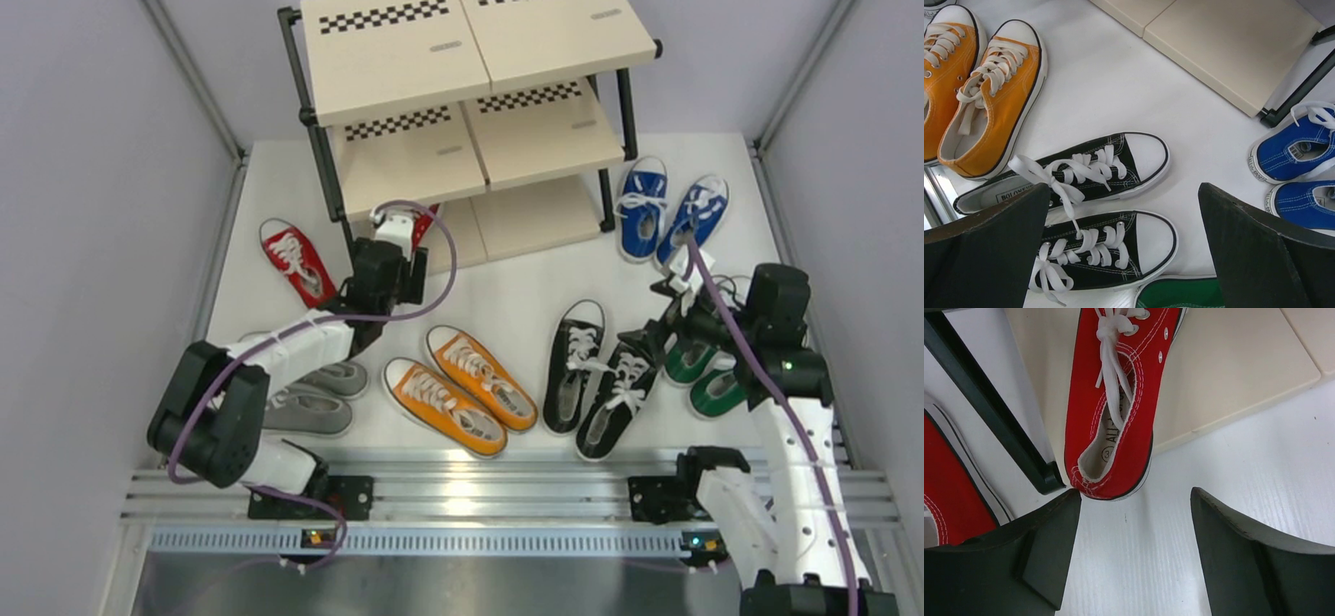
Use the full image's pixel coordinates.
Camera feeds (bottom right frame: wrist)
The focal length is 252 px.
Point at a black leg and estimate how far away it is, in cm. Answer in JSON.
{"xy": [988, 410], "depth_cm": 17.4}
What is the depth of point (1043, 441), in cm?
24.4
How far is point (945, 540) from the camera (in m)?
0.175
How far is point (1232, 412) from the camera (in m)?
0.202
